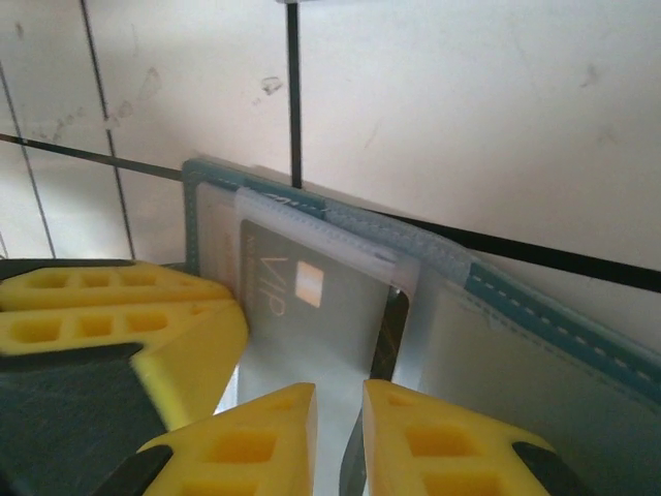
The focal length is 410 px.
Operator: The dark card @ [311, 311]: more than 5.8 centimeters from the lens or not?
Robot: Yes
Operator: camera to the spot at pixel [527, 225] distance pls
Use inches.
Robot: 3.1 inches
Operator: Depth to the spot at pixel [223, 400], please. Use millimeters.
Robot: 159 millimeters
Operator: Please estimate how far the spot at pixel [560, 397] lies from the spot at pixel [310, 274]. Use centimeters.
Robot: 6.4 centimeters
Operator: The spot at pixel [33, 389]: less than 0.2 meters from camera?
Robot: Yes
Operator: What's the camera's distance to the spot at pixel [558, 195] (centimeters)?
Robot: 7.4 centimeters
